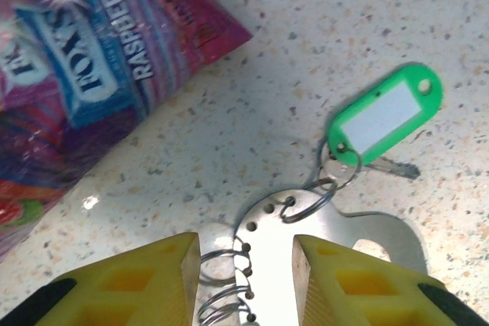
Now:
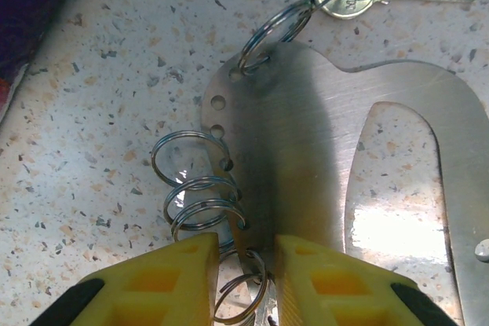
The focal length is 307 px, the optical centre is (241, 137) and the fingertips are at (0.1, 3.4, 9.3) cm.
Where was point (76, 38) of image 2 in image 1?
[129, 155]
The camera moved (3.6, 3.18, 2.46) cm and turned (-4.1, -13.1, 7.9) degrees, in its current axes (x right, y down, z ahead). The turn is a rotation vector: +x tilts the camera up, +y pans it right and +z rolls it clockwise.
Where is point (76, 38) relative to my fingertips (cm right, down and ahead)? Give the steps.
Match in image 1: (129, 155)
Lens distortion: small
Corrected for the turn = (129, 155) rotated by (4.1, 13.1, -7.9) degrees = (205, 142)
Disparity in x = 205 - 76 = 129 px
Pixels from centre = 205 - 241 = -36 px
Depth = (focal length * move right - pixels from centre * move ahead) / disparity = (307 * 3.6 - (-36) * 2.46) / 129 = (1105.2 - (-88.56)) / 129 = 1193.76 / 129 = 9.3 cm
Right of the camera = (x - centre x) * depth / focal length = (76 - 241) * 9.3 / 307 = -5.0 cm
Down from the camera = (y - centre y) * depth / focal length = (38 - 137) * 9.3 / 307 = -3.0 cm
From the fingertips = (right, down, depth) - fingertips = (-5.0, -3.0, 9.3) - (0.1, 3.4, 9.3) = (-5.1, -6.4, 0.0) cm
Between the fingers? no
